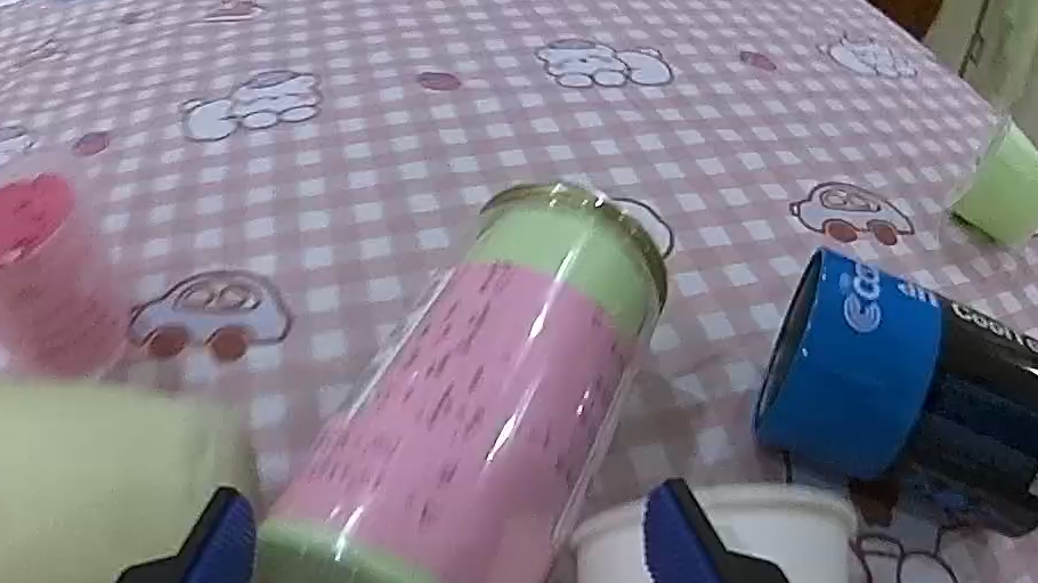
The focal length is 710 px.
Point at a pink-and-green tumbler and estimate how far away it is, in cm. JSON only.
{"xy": [476, 431], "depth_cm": 15.3}
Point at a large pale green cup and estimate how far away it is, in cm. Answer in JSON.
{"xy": [31, 500], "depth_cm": 13.2}
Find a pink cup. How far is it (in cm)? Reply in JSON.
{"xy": [31, 272], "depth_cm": 19.9}
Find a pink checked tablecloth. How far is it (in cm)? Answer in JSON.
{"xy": [396, 100], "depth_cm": 36.8}
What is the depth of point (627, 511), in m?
0.147
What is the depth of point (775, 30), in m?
0.443
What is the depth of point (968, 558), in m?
0.184
